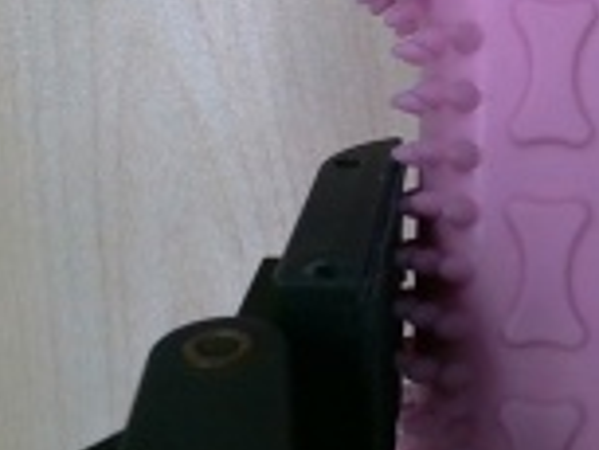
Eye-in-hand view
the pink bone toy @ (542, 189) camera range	7.2 centimetres
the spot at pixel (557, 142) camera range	7.1 centimetres
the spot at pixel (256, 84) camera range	13.6 centimetres
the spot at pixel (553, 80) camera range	7.1 centimetres
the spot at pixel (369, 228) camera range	7.8 centimetres
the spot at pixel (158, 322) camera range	14.2 centimetres
